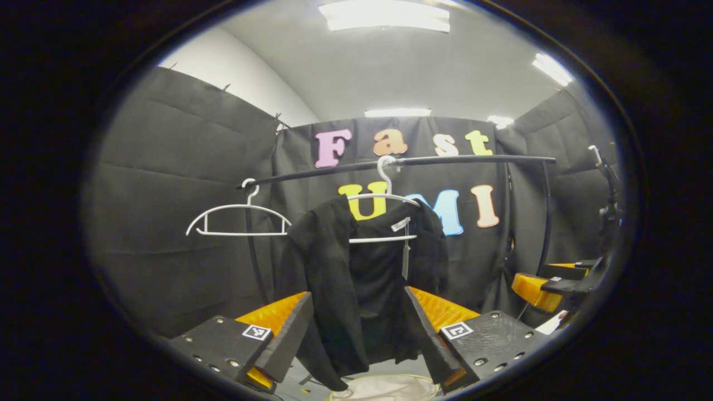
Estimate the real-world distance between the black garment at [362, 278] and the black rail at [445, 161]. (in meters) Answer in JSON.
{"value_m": 0.346}
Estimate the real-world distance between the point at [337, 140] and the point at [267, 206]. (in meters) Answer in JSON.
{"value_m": 0.771}
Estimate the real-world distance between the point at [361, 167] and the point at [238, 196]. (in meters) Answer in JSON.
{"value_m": 0.965}
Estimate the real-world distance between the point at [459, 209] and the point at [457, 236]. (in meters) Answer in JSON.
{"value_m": 0.193}
